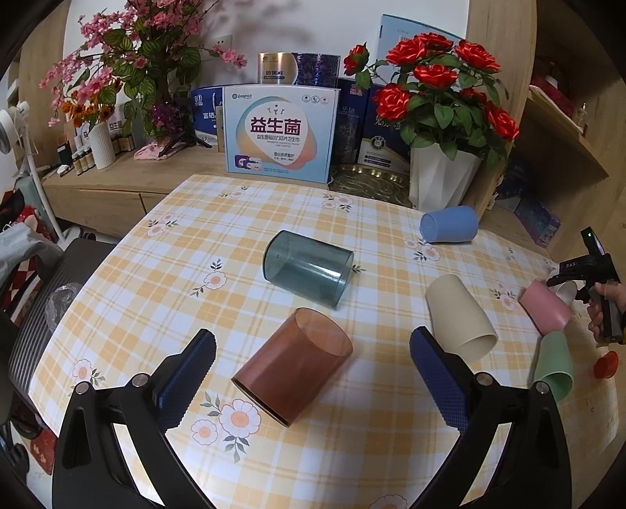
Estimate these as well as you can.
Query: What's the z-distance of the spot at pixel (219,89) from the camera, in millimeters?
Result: 596mm
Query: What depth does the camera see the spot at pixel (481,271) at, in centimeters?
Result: 36.8cm
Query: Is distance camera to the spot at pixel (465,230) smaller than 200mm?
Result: no
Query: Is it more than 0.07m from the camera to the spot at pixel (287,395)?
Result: yes
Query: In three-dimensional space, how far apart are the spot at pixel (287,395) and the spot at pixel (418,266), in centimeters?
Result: 28.8cm
